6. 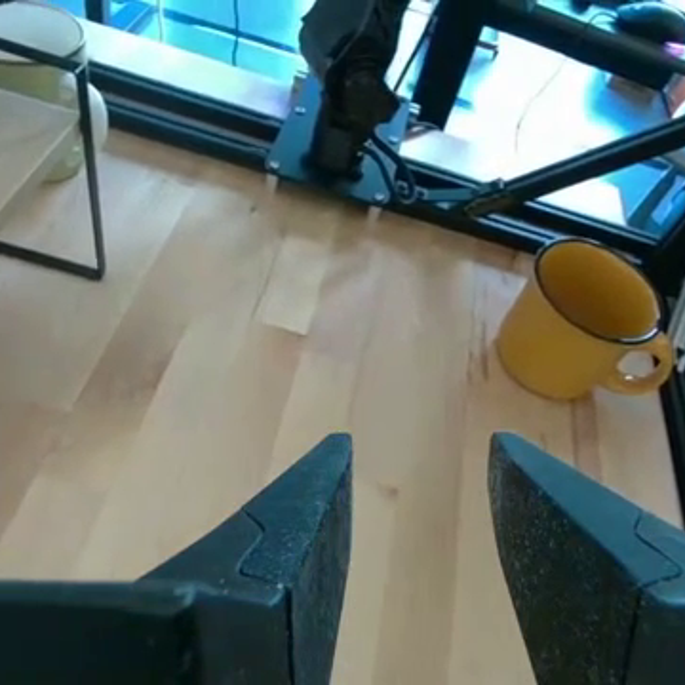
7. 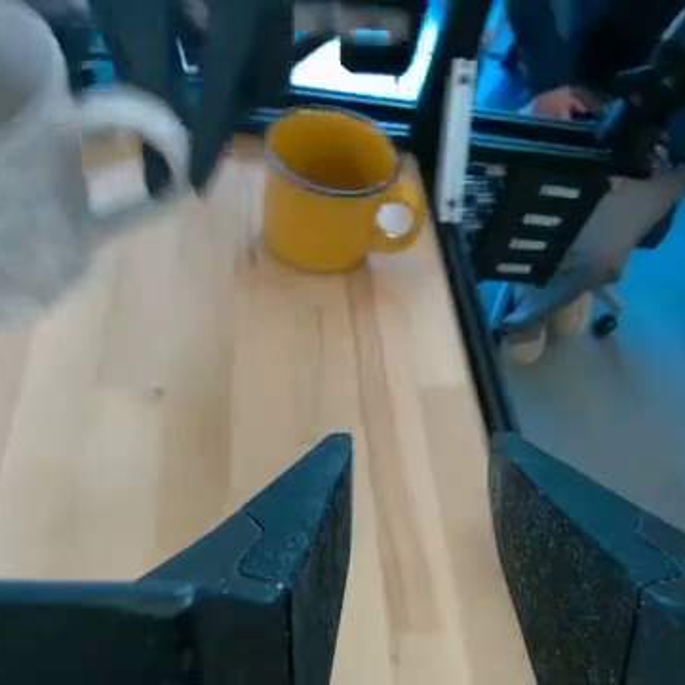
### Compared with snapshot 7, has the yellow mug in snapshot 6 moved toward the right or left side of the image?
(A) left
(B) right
B

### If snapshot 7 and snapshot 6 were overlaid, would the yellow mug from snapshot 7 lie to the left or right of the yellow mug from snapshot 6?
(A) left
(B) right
A

